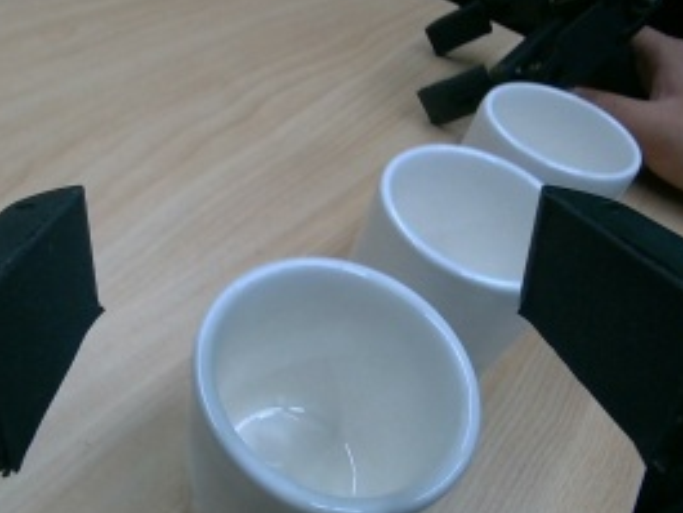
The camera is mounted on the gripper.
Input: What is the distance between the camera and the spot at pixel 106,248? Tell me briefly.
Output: 8.4 inches.
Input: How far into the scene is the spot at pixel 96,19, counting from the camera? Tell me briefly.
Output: Approximately 12.9 inches.
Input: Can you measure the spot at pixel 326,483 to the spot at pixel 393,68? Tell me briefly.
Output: Estimated: 11.2 inches.
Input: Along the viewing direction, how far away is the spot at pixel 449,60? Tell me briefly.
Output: The spot at pixel 449,60 sits about 15.9 inches away.
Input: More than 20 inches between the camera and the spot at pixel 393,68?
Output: no
